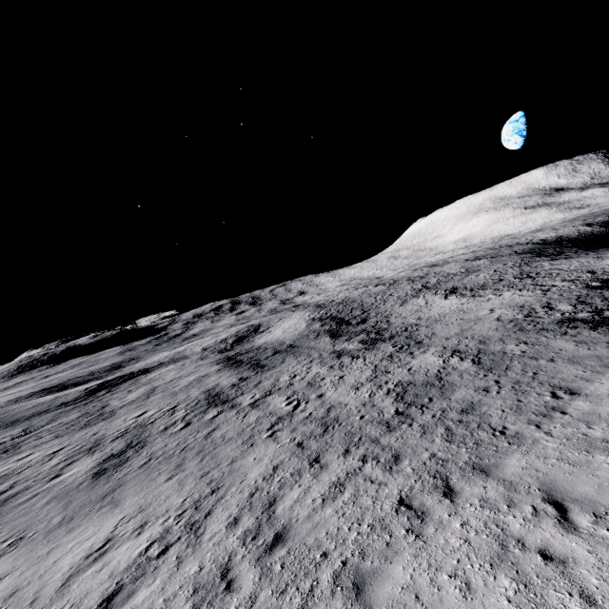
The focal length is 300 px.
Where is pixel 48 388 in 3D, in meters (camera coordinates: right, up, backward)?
(-57.43, -18.86, -68.19)

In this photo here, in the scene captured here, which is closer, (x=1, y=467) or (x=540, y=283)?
(x=1, y=467)

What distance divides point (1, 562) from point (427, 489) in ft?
46.3

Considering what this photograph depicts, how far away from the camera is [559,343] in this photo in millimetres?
16578

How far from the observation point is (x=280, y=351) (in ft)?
124

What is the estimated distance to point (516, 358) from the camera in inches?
623

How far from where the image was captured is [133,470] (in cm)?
1492

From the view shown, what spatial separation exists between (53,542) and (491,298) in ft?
135

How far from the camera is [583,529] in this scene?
5016mm

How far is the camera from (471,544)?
17.8 feet

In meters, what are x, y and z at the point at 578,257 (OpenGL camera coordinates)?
(41.13, 7.08, -45.78)

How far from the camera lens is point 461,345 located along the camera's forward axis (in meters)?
20.9

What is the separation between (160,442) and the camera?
1794cm

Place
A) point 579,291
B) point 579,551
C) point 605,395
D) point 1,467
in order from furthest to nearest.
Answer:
1. point 579,291
2. point 1,467
3. point 605,395
4. point 579,551

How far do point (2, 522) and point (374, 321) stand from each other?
37.8 m

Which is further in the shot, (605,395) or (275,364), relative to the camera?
(275,364)

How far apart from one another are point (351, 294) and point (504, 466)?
69014mm

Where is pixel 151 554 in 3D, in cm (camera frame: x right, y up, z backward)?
(-410, -670, -817)

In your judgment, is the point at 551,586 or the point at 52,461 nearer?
the point at 551,586

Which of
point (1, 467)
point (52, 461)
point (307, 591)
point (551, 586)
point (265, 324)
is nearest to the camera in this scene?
point (551, 586)

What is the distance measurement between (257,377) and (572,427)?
2269 centimetres

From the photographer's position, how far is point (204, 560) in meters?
7.30

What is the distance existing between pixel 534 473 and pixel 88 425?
31506 mm
